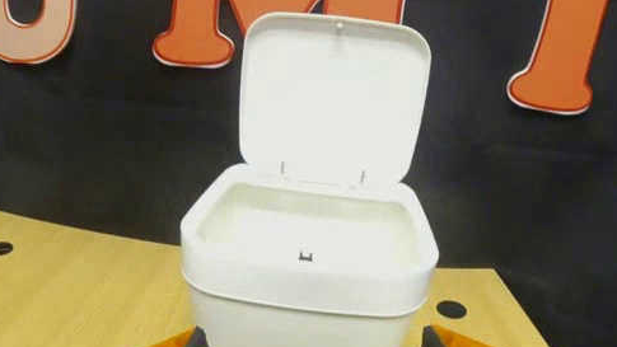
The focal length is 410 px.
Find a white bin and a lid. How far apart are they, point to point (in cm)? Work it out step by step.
White bin: at (271, 295), depth ~ 25.1 cm
Lid: at (333, 70), depth ~ 38.0 cm
Gap in the image plane ~ 20.3 cm
Depth gap = 38.0 - 25.1 = 12.9 cm
Distance = sqrt(gap in the image plane**2 + depth gap**2) = sqrt(20.3**2 + 12.9**2) = 24.1 cm
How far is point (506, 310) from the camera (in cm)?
60.1
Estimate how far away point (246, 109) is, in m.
0.40
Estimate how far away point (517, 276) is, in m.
0.73
